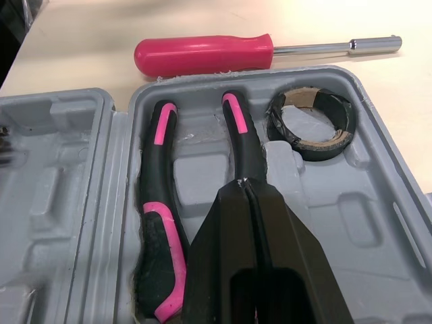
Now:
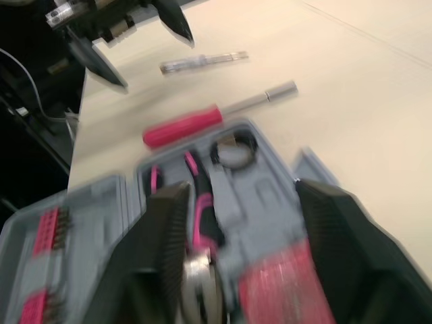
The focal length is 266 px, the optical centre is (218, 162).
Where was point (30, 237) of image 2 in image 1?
out of view
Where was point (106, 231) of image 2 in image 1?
[62, 189]
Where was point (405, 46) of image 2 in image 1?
out of view
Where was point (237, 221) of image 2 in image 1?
hidden
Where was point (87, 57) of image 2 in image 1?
out of view
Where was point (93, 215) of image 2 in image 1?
[46, 152]
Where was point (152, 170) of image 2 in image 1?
[164, 109]
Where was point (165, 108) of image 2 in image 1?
[195, 15]
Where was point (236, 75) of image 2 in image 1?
out of view
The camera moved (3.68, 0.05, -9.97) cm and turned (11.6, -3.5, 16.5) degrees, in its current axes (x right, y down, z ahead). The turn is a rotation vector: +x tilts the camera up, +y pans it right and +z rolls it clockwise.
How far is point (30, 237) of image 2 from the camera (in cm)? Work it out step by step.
In image 1: out of view, so can't triangulate
Estimated depth ≈ 24.5 cm
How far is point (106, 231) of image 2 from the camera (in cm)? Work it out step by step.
In image 1: (62, 189)
Lens distortion: small
Without the rotation = (62, 189) rotated by (-11.6, 3.5, -16.5) degrees = (97, 286)
Disparity in y = 286 − 231 = 55 px
Pixels from centre = 286 − 162 = 124 px
Depth = (focal length × move down − pixels from centre × move ahead) / disparity = (266 × 0.05 − 124 × (-9.97)) / 55 = (13.3 − (-1236.28)) / 55 = 1249.58 / 55 = 22.7 cm
